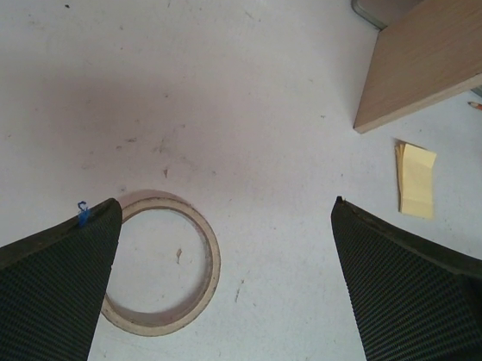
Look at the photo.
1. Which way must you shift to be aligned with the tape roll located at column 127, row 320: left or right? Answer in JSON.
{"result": "left"}
